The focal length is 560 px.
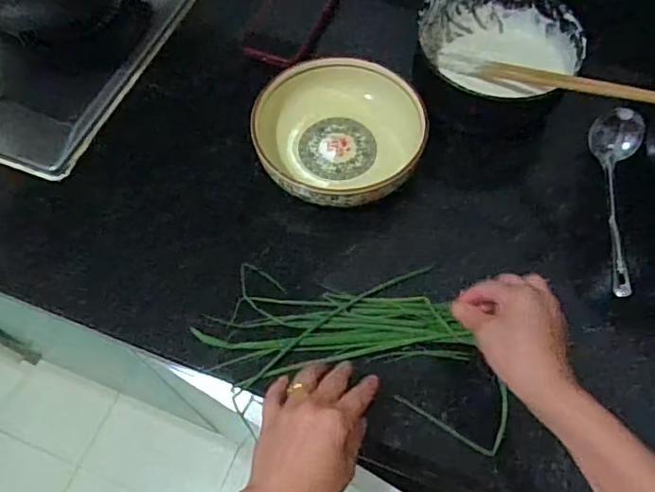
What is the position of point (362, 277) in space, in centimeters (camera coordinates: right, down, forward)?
(3.5, 3.1, 54.2)

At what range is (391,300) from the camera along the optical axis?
1.728 feet

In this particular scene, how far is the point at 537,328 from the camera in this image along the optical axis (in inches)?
15.59

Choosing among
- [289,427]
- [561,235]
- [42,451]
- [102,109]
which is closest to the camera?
[289,427]

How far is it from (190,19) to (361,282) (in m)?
0.417

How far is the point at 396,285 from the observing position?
0.536 metres

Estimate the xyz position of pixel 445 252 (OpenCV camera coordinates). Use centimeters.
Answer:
(11.9, 0.6, 56.1)

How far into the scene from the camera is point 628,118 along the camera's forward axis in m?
0.595

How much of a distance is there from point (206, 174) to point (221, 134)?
53 mm

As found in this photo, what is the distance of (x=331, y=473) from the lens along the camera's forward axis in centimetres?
38.3

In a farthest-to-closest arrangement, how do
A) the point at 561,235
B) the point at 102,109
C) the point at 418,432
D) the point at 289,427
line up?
the point at 102,109 > the point at 561,235 > the point at 418,432 > the point at 289,427

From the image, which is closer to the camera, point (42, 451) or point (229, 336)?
point (229, 336)

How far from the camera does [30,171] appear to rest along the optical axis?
0.610m

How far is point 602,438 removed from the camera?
0.349 m

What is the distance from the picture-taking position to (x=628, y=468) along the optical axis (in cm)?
33.5

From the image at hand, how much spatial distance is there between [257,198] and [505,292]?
0.284m

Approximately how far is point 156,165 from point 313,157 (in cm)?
17.4

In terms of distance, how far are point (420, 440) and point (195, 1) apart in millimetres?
594

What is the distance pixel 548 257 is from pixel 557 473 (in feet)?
0.670

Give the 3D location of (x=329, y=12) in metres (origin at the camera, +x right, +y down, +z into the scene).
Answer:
(0.003, -0.296, 0.705)

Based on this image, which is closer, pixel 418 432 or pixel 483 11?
pixel 418 432

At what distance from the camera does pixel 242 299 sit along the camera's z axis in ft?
1.747

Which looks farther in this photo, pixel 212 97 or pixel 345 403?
pixel 212 97
